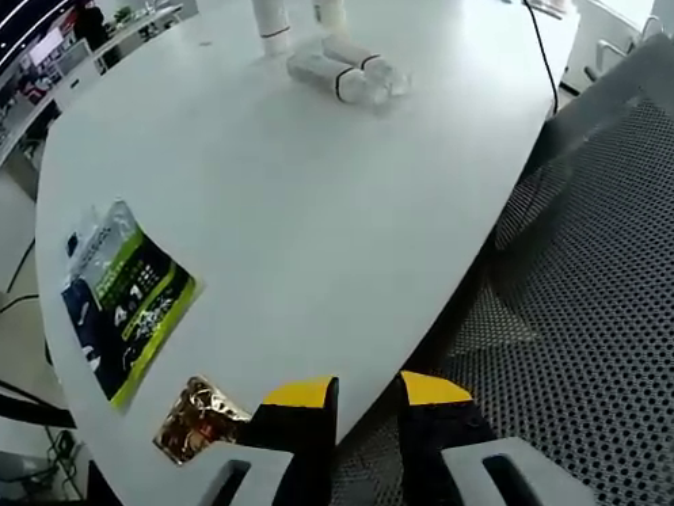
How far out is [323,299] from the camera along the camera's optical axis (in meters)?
0.156

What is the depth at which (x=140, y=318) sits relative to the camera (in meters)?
0.160

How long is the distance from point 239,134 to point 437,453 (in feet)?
0.865

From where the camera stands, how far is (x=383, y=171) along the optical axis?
19.3 cm

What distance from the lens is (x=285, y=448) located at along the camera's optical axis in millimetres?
65

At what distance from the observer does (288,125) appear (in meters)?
0.231

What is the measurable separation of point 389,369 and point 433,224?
0.297ft

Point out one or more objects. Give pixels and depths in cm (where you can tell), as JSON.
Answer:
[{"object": "mesh chair", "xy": [621, 309]}, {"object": "white table", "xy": [309, 201], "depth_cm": 18.8}]

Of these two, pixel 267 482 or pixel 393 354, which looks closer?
pixel 267 482

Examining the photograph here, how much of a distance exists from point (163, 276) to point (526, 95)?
388 millimetres

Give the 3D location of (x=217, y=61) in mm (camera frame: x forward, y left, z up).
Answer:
(344, 194, 292)

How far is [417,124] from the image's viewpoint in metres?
0.215

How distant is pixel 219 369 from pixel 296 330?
0.052m

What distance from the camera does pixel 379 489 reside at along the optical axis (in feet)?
0.344

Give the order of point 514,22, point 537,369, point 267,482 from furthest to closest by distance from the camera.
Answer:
point 514,22 > point 537,369 > point 267,482

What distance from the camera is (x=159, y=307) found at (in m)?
0.163

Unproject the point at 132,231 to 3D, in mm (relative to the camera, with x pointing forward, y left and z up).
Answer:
(197, 175, 17)

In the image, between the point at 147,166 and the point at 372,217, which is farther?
the point at 147,166
